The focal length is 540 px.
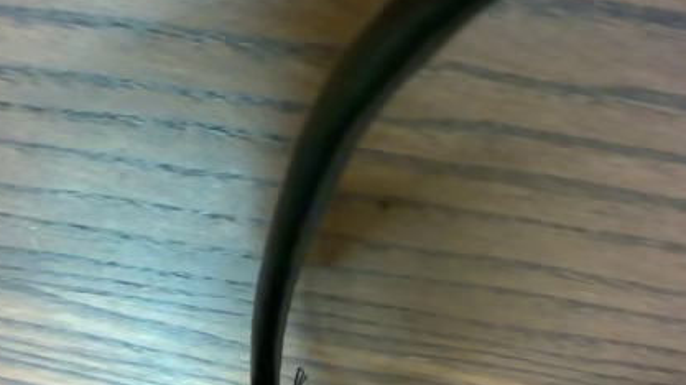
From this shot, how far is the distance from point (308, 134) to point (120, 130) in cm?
3.3

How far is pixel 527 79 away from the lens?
0.091m

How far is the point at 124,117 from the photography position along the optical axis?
0.088 meters

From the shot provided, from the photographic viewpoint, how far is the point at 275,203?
99 millimetres

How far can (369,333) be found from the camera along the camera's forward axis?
120mm

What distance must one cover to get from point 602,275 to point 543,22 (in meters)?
0.056

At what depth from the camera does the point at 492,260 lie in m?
0.111

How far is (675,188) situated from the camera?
104 millimetres

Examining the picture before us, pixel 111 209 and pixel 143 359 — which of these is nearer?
pixel 111 209

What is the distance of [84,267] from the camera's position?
105 mm

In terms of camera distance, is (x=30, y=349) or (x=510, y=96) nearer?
(x=510, y=96)

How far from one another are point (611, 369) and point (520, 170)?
6.3 centimetres

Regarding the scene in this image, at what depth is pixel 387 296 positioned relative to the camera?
4.50 inches

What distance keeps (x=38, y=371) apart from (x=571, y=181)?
0.415ft

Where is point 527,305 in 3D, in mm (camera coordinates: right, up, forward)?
(39, -24, 118)

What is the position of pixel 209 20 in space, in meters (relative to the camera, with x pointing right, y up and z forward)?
(-0.020, 0.026, 0.081)

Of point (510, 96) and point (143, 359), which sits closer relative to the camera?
point (510, 96)

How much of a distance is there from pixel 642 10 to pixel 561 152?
2.4 cm

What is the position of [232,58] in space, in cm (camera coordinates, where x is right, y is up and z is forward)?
(-1.8, 2.1, 8.5)

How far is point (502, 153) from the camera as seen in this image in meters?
0.098
